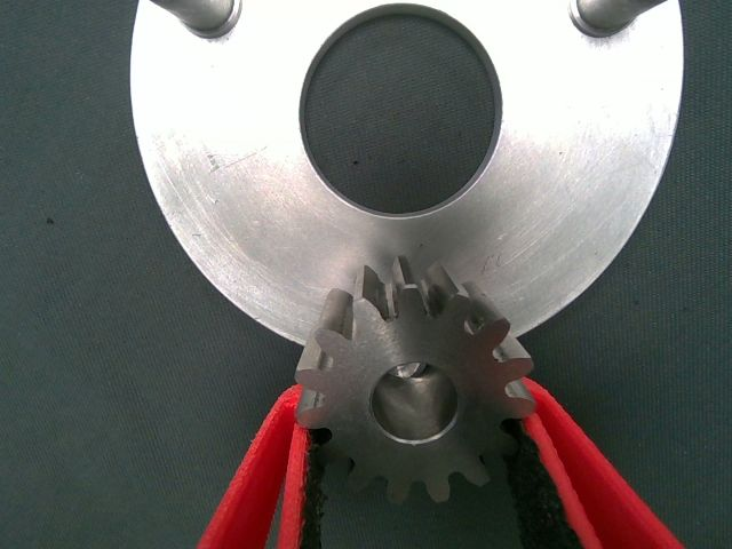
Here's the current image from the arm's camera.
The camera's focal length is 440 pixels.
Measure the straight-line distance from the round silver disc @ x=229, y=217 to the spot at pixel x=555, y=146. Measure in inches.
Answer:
4 inches.
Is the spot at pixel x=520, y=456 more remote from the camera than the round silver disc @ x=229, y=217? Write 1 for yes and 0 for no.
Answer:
0
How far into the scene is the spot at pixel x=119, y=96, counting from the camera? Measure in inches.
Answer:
5 inches.
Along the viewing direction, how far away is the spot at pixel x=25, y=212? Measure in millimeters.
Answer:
129 millimeters.
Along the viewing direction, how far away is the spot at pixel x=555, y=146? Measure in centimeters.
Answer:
12 centimeters.
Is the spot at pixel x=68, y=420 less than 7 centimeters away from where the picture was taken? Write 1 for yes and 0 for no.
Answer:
0
